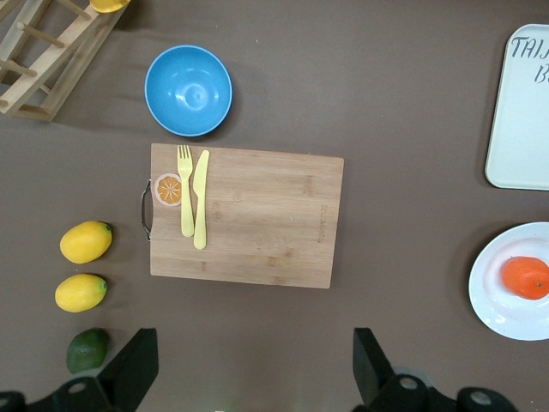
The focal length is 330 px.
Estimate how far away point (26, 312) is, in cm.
62.9
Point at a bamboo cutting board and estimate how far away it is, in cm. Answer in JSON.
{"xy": [273, 202], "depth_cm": 58.0}
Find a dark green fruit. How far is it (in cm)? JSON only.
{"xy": [87, 352], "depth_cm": 58.2}
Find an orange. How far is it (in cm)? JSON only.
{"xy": [525, 275], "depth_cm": 57.6}
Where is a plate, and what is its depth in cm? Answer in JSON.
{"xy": [517, 318], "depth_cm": 62.1}
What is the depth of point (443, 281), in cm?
62.1
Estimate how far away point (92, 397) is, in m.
0.098
